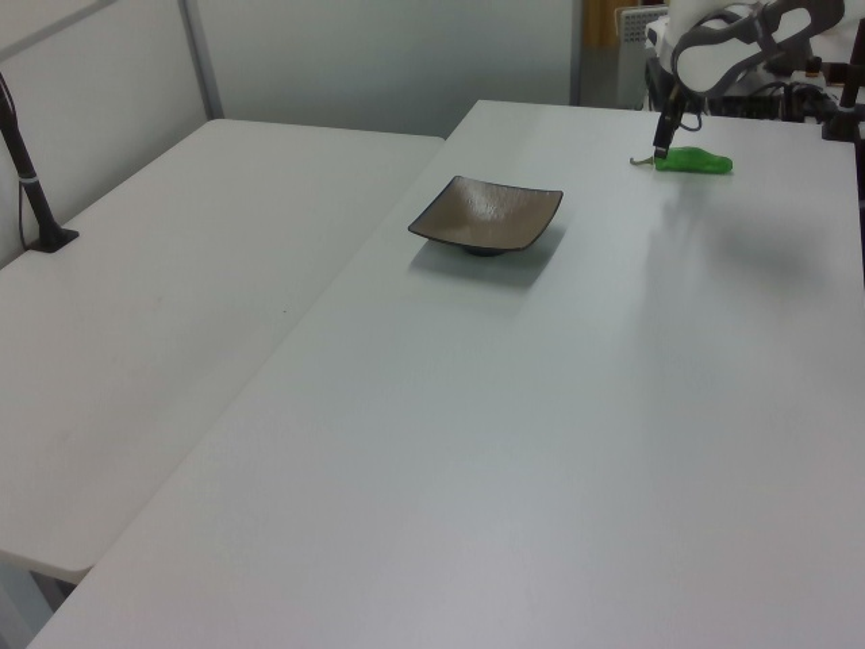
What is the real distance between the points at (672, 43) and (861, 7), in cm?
32.2
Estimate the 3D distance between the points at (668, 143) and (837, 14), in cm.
40.5
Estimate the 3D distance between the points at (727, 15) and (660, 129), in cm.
24.3
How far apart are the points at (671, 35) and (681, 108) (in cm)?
14.9
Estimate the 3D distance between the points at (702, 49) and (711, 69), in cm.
3.1
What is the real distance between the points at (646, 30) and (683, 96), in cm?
12.6
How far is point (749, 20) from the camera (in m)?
1.08
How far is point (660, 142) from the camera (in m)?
1.40
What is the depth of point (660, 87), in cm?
136.8
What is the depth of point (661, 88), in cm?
136.5
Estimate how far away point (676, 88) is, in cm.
134.1
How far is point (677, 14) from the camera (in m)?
1.24
